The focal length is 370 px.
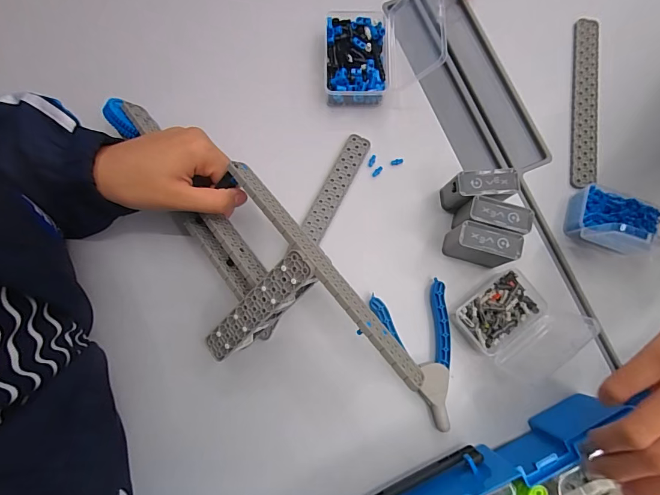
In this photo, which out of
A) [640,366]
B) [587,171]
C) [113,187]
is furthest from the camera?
[587,171]

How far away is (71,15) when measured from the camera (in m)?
0.57

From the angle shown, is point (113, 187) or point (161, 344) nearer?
point (113, 187)

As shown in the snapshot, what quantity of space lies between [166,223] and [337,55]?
0.25 m

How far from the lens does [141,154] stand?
0.29 metres

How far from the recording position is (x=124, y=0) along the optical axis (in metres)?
0.55

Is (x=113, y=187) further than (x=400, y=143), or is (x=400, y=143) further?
(x=400, y=143)

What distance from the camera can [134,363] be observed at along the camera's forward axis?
13.78 inches

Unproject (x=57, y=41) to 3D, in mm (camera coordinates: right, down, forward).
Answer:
(-434, -328, 597)

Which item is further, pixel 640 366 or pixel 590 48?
pixel 590 48

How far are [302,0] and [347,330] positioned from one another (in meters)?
0.50

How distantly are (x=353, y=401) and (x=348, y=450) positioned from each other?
4.3 centimetres

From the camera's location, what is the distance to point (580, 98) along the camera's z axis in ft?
1.33

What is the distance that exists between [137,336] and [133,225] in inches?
4.27

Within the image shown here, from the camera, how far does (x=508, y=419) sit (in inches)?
13.54

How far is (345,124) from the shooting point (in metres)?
0.40

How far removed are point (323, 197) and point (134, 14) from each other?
460 millimetres

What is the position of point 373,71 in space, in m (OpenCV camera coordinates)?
(0.045, -0.182, 0.386)

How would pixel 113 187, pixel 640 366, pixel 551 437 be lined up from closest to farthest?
pixel 640 366 < pixel 113 187 < pixel 551 437

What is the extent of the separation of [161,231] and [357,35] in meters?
0.29

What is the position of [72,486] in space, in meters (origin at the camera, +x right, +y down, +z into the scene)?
(-0.135, 0.125, 0.196)

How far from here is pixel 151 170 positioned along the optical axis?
28.8cm

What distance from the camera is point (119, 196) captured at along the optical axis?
0.29m
